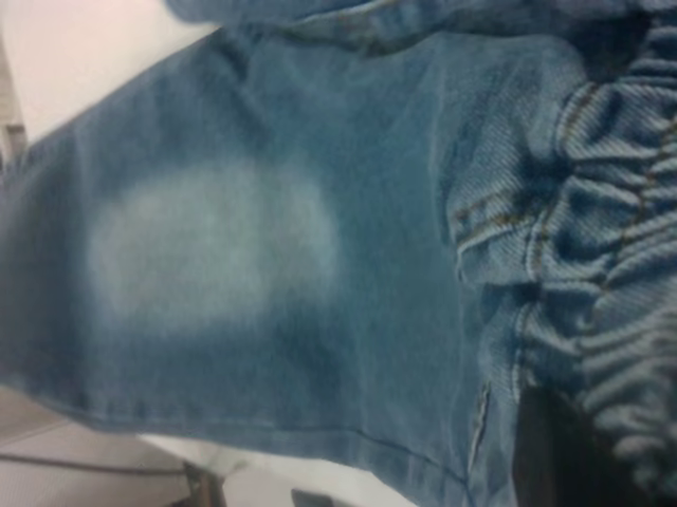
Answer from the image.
the point at (62, 86) distance from viewpoint (inches) ... 25
the point at (28, 120) depth (from camera) (inches) ... 31
direct distance the point at (62, 86)–the point at (28, 120) (inches) ... 7
